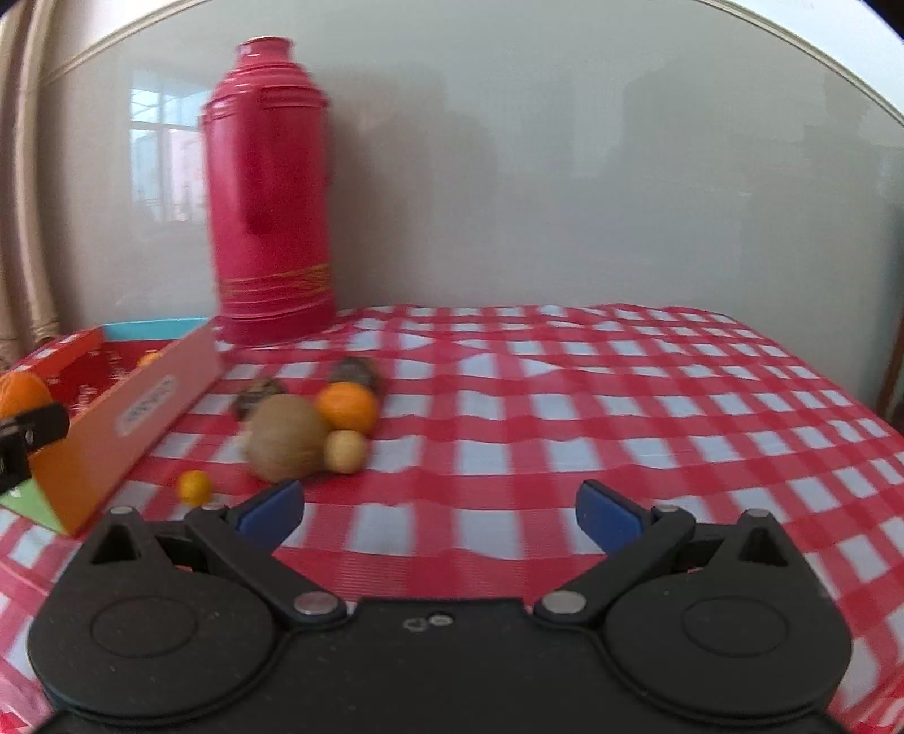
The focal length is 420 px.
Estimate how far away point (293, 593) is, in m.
0.058
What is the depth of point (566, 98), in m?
0.438
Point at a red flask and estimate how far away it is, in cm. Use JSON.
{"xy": [265, 116], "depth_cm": 32.0}
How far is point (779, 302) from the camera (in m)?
0.533
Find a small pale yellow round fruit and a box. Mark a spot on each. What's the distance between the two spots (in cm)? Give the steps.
Small pale yellow round fruit: at (346, 447), depth: about 23.1 cm
Box: at (133, 406), depth: about 23.3 cm
Offset across the image: about 15.9 cm
Depth offset = 23.3 - 23.1 = 0.2 cm
Distance = sqrt(offset across the image^2 + depth offset^2) = sqrt(15.9^2 + 0.2^2) = 15.9 cm
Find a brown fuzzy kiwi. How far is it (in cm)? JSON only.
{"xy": [287, 434], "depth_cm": 21.4}
